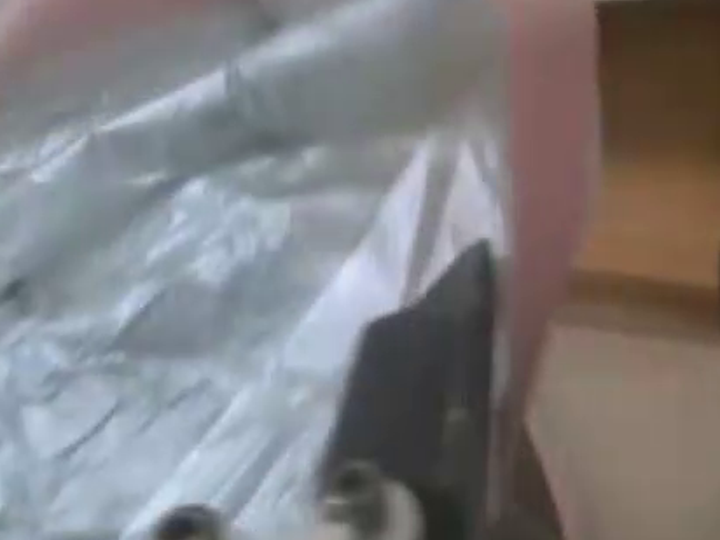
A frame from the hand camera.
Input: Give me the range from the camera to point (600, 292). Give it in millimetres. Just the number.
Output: 703
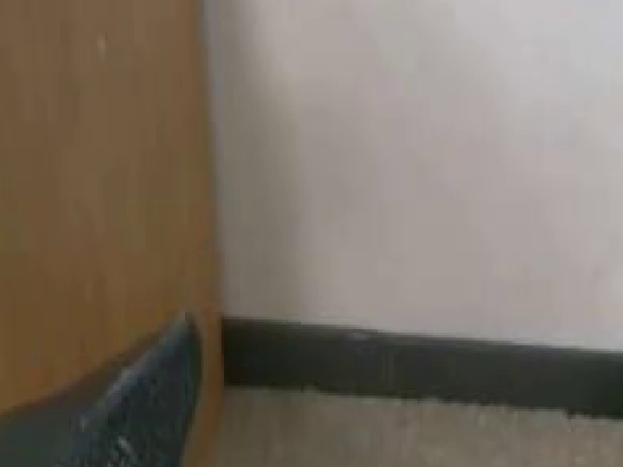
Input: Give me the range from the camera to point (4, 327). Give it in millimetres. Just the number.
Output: 421
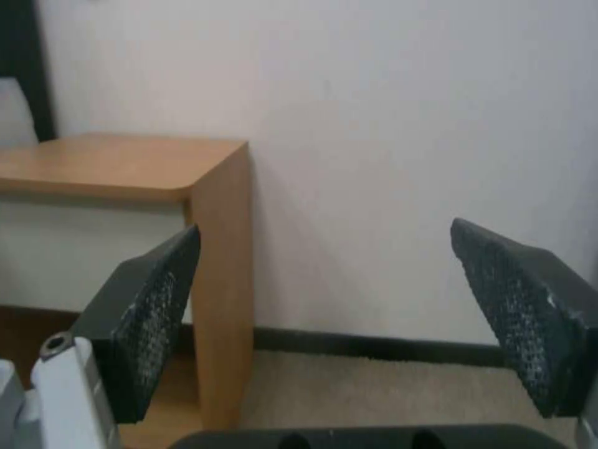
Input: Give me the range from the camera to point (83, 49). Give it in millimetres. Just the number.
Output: 673
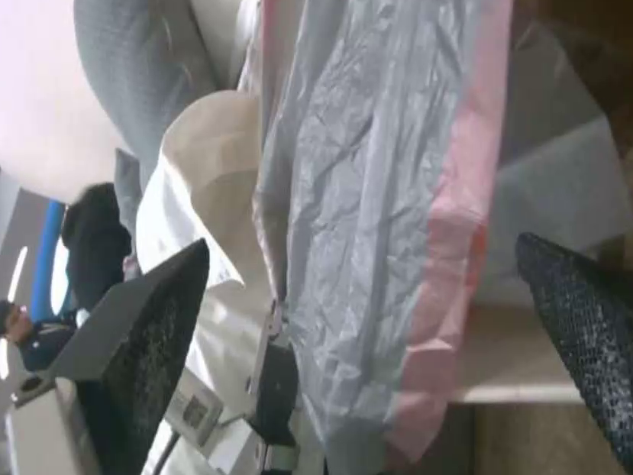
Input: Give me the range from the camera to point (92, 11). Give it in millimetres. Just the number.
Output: 679
